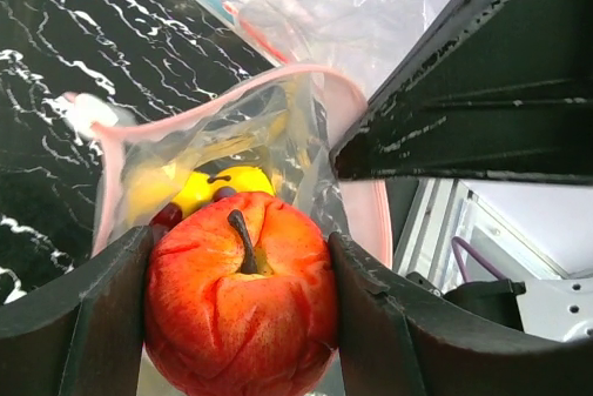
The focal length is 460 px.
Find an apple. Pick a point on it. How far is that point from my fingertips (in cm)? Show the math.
Where the fingertips would meet: at (243, 247), depth ≈ 14.9 cm
Apple: at (241, 294), depth ≈ 11.5 cm
Forward = object depth - fingertip depth = 11.5 - 14.9 = -3.4 cm
Right of the fingertips ≈ 0.0 cm
Down from the fingertips ≈ 0.8 cm
Distance = √(forward² + right² + down²) = √((-3.4)² + 0.0² + 0.8²) = 3.5 cm
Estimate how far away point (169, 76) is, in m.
0.523
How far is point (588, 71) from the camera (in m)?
0.121
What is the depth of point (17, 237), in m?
0.366
